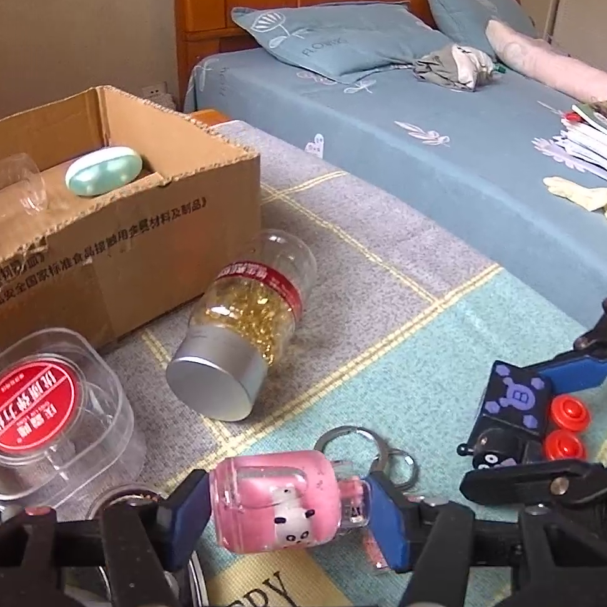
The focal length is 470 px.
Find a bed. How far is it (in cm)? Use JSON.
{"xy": [420, 138], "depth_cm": 70.1}
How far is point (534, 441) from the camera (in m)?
0.166
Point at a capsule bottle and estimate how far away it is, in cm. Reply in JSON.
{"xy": [242, 332], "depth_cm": 19.3}
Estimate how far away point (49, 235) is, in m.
0.166
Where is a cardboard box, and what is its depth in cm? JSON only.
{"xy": [145, 251], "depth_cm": 20.6}
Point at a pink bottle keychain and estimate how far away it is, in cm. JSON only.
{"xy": [280, 510], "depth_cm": 13.3}
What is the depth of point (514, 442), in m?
0.169
